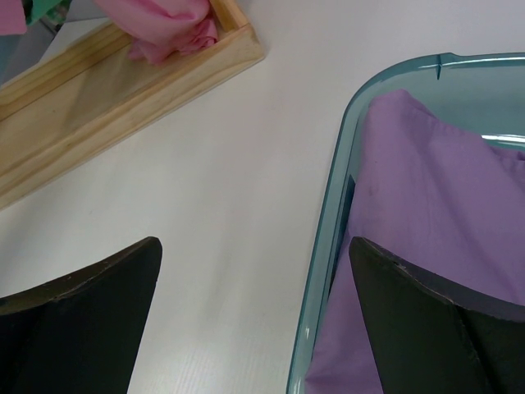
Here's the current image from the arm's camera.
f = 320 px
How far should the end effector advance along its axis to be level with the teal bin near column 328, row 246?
roughly 2 inches

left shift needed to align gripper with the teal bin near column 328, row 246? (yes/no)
no

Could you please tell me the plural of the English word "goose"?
Geese

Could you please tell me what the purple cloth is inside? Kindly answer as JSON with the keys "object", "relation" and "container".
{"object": "purple cloth", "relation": "in", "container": "teal bin"}

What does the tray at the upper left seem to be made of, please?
Light-coloured wood

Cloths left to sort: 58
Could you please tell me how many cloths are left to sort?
There are 58 cloths left to sort.

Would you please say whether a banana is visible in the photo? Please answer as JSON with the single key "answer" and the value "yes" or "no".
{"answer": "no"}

